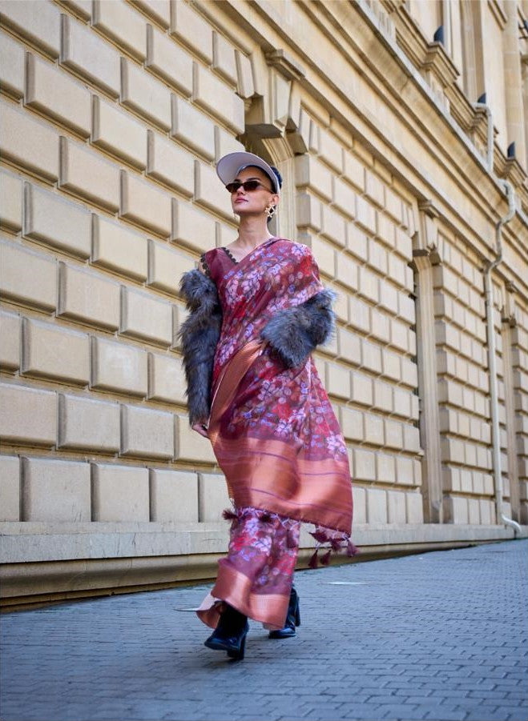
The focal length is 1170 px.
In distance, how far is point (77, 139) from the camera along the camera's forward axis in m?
7.48

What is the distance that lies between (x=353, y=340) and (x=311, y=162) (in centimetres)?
203

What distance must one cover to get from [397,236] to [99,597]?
840cm

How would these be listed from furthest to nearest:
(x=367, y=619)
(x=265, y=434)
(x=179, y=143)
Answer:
1. (x=179, y=143)
2. (x=367, y=619)
3. (x=265, y=434)

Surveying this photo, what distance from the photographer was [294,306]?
16.2ft

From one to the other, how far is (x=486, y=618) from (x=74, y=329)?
306 centimetres

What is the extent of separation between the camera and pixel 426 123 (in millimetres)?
15594

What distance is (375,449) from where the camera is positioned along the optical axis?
13.3 metres

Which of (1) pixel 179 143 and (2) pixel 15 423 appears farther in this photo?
(1) pixel 179 143

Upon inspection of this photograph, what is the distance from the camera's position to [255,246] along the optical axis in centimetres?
504

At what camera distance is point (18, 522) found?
247 inches

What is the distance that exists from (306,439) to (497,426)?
1459 centimetres

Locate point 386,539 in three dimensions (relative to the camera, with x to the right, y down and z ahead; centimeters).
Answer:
(130, 191, 1245)

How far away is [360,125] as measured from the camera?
13141 millimetres

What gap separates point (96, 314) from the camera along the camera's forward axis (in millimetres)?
7438

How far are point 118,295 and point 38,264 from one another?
3.14ft

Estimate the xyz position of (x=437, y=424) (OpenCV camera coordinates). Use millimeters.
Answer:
(2424, 894, 16344)

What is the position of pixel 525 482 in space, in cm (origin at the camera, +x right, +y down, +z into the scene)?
(495, 232, 2220)

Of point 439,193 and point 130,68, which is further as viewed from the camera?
point 439,193

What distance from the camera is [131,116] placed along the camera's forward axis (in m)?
8.16

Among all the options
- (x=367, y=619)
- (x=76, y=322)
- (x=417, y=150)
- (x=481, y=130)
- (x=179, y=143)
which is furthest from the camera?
(x=481, y=130)

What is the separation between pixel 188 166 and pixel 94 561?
3.40 meters

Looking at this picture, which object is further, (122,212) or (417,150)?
(417,150)
